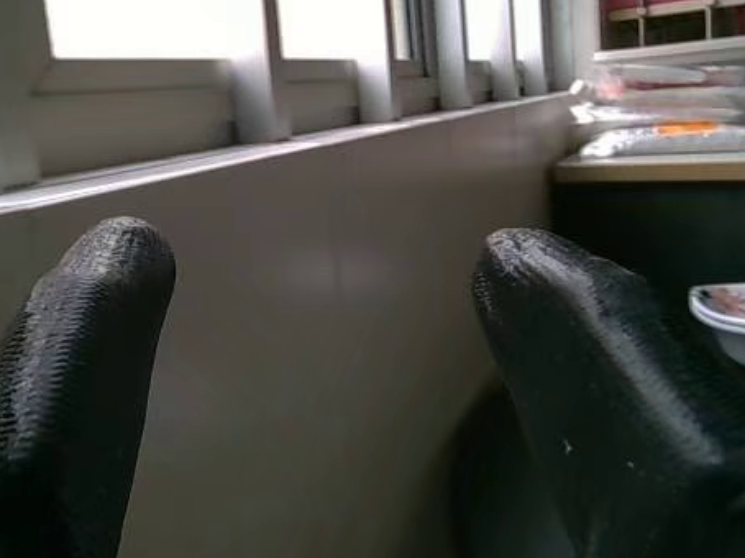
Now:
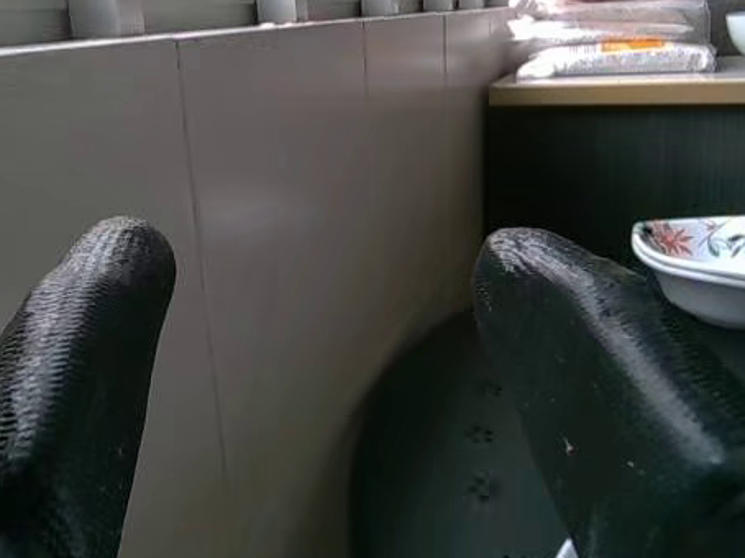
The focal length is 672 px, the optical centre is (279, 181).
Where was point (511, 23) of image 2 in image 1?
[573, 108]
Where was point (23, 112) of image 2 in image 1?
[244, 197]
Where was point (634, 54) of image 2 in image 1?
[688, 136]
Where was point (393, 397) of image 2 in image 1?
[480, 433]
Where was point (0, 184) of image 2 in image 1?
[232, 243]
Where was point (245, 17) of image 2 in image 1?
[350, 116]
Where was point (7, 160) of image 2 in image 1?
[236, 228]
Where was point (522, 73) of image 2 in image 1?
[585, 152]
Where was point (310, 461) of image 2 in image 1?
[414, 480]
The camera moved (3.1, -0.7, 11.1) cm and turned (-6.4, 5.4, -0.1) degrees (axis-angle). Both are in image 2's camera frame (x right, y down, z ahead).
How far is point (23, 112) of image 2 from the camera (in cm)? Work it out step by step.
Match in image 1: (244, 197)
Lens distortion: small
With the camera's turn undone = (244, 197) rotated by (6.4, -5.4, 0.1) degrees = (180, 121)
Disparity in x = 180 − 23 = 157 px
Pixels from centre = 180 − 279 = -99 px
Depth = (focal length × move right − pixels from centre × move ahead) / disparity = (672 × 3.1 − (-99) × 11.1) / 157 = (2083.2 − (-1098.9)) / 157 = 3182.1 / 157 = 20.3 cm
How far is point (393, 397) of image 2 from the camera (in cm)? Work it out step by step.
Match in image 1: (480, 433)
Lens distortion: small
With the camera's turn undone = (480, 433) rotated by (6.4, -5.4, 0.1) degrees = (407, 346)
Disparity in y = 346 − 397 = -51 px
Pixels from centre = 346 − 181 = 165 px
Depth = (focal length × move down − pixels from centre × move ahead) / disparity = (672 × (-0.7) − 165 × 11.1) / (-51) = (-470.4 − 1831.5) / (-51) = -2301.9 / (-51) = 45.1 cm
